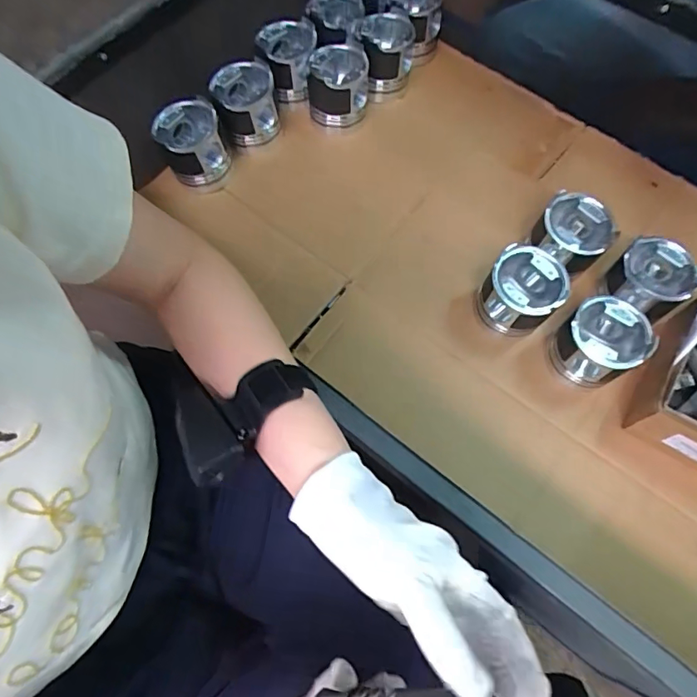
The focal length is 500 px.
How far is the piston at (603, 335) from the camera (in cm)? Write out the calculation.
Endpoints: (566, 379), (636, 309)
Physical span: about 13.2 cm
Span in the image = sqrt((636 - 566)^2 + (379 - 309)^2) = 99 px
Distance = focal length * physical span / span in the image = 500 * 13.2 / 99 = 66.7 cm
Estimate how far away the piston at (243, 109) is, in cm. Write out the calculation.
Endpoints: (243, 61), (243, 147)
Physical span: about 13.8 cm
Span in the image = 147 - 61 = 86 px
Distance = focal length * physical span / span in the image = 500 * 13.8 / 86 = 80.2 cm
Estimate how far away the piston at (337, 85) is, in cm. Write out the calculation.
Endpoints: (337, 44), (337, 128)
Physical span: about 13.6 cm
Span in the image = 128 - 44 = 84 px
Distance = focal length * physical span / span in the image = 500 * 13.6 / 84 = 81.0 cm
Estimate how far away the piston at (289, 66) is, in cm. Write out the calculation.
Endpoints: (285, 20), (285, 103)
Physical span: about 13.7 cm
Span in the image = 103 - 20 = 83 px
Distance = focal length * physical span / span in the image = 500 * 13.7 / 83 = 82.5 cm
